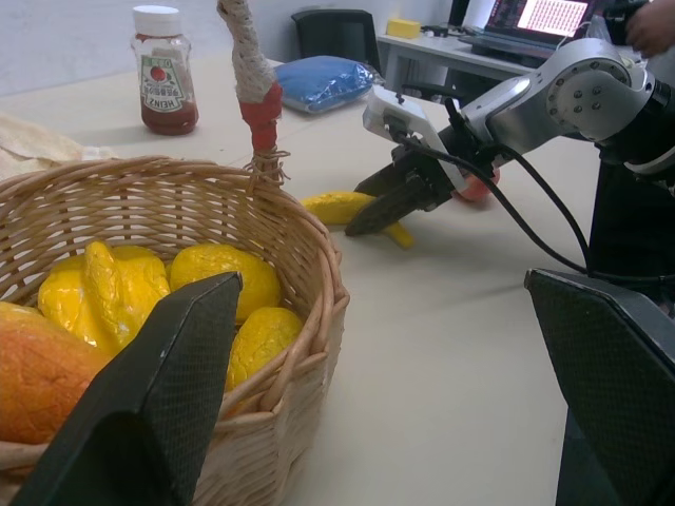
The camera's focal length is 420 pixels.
1. am i right that the point at <606, 86> is further from camera than the point at <168, 367>
(yes/no)
yes
2. Find the depth of the point at <230, 428>. Use a full sentence.
The point at <230, 428> has a depth from the camera of 132 millimetres.
3. What is the depth value of the point at <33, 416>? Use a full sentence.
The point at <33, 416> is at a depth of 144 millimetres.
